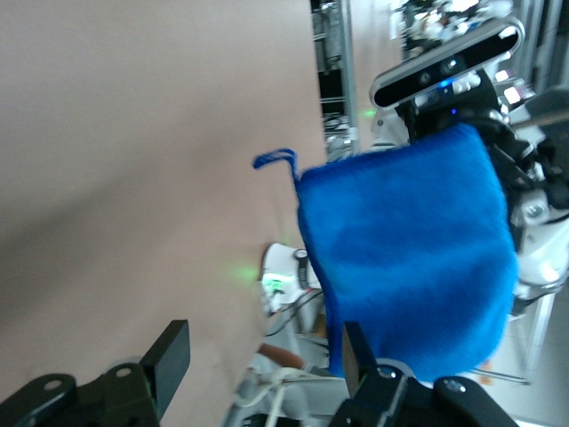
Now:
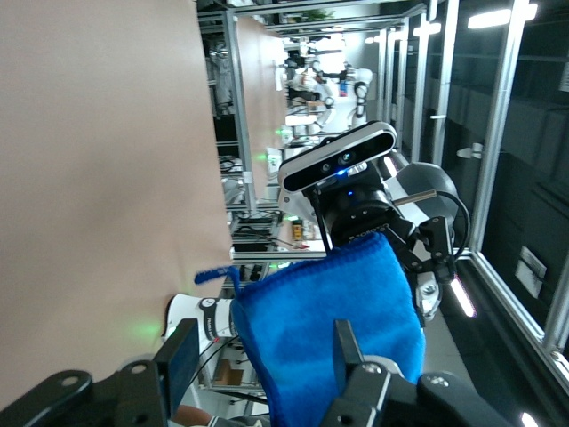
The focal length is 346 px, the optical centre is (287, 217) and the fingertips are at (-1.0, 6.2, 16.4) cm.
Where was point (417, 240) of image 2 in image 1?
[533, 163]
